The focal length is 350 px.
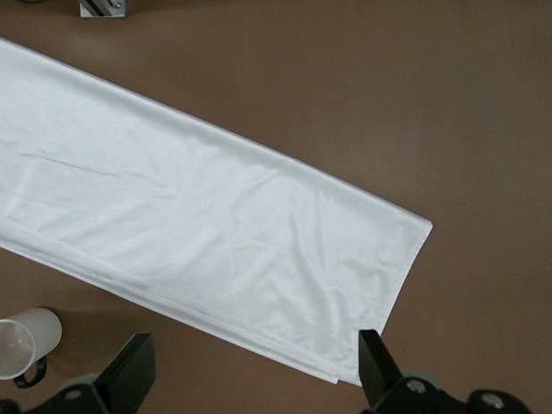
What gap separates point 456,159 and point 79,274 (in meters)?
0.735

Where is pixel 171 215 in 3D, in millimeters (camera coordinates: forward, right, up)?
(640, -192, -16)

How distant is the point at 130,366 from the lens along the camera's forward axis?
0.407 ft

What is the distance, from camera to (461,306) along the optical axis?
0.653 m

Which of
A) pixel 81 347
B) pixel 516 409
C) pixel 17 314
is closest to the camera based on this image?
pixel 516 409

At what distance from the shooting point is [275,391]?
0.642 meters

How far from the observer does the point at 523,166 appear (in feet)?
2.163

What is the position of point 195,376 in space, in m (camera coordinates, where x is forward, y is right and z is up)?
(0.637, -0.148, -0.314)

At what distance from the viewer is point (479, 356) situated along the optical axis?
653mm

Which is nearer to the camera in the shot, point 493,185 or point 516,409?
point 516,409

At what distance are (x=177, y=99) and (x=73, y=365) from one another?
1.718 ft

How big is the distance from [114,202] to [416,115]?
1.928 ft

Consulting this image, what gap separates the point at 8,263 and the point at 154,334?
0.292m

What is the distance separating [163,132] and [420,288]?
0.564 meters

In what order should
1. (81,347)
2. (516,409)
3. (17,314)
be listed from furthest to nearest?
(81,347)
(17,314)
(516,409)

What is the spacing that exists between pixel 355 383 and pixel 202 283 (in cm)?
34.2

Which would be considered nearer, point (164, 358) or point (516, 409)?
point (516, 409)

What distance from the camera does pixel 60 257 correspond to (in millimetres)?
628

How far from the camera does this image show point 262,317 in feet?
2.101

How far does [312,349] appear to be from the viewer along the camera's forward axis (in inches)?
25.27

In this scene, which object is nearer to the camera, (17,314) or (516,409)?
(516,409)

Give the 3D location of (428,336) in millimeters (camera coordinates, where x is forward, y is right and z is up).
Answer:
(651, 291, -247)

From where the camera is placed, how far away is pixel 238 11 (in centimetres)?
64.9
